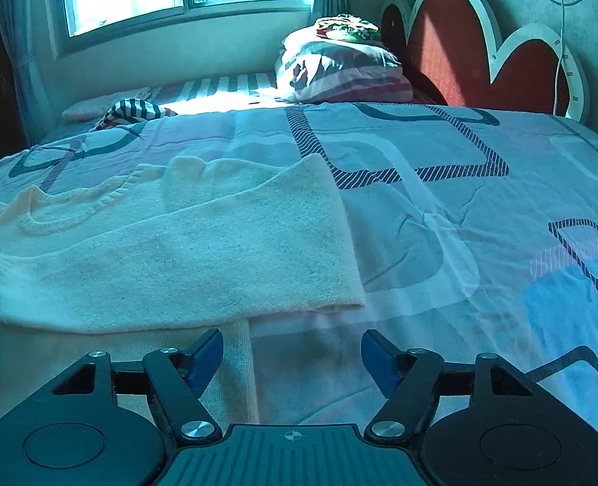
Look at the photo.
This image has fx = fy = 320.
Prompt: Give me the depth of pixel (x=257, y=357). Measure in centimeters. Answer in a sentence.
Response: Relative to the camera, pixel (x=257, y=357) sits at a depth of 16.2cm.

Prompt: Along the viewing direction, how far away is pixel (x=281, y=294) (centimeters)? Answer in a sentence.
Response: The distance between the camera and pixel (x=281, y=294) comes out to 18.8cm.

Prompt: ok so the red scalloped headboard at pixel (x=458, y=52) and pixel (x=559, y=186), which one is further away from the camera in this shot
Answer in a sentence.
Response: Between the red scalloped headboard at pixel (x=458, y=52) and pixel (x=559, y=186), the greater distance from the camera belongs to the red scalloped headboard at pixel (x=458, y=52).

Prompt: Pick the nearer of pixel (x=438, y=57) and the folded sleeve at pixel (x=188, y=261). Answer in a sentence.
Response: From the camera's viewpoint, the closer of pixel (x=438, y=57) and the folded sleeve at pixel (x=188, y=261) is the folded sleeve at pixel (x=188, y=261).

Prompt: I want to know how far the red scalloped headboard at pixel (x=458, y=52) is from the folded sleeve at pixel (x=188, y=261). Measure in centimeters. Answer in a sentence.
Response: Going straight from the red scalloped headboard at pixel (x=458, y=52) to the folded sleeve at pixel (x=188, y=261) covers 130.6cm.

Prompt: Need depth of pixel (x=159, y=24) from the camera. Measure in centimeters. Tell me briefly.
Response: Along the camera's viewing axis, pixel (x=159, y=24) is 145.4cm out.

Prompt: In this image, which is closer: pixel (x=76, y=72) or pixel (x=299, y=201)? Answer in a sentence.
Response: When pixel (x=76, y=72) and pixel (x=299, y=201) are compared by distance to the camera, the closer is pixel (x=299, y=201).

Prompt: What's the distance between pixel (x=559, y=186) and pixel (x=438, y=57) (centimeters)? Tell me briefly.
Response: Taking depth into account, pixel (x=559, y=186) and pixel (x=438, y=57) are 115.0cm apart.

